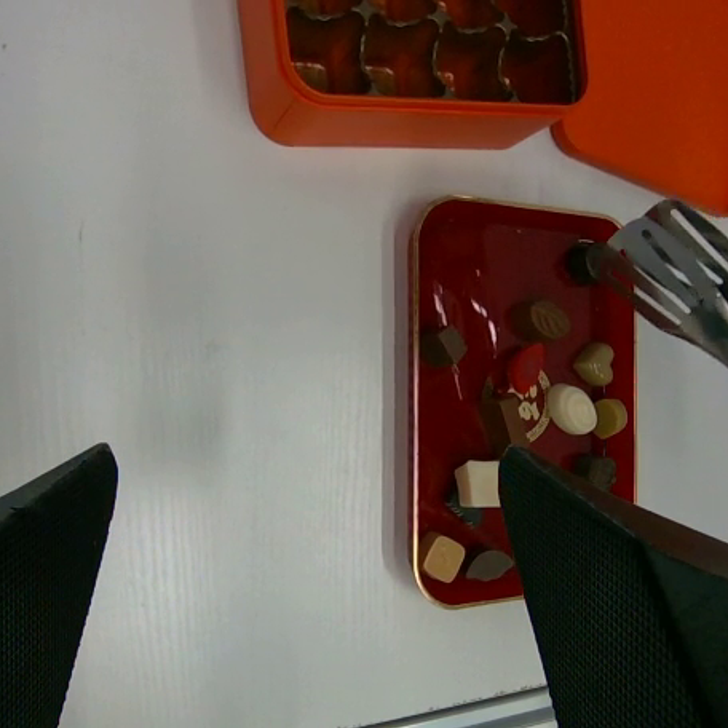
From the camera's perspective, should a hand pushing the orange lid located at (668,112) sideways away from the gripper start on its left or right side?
left

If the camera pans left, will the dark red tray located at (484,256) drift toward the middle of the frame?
no

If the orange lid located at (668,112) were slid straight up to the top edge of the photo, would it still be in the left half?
no

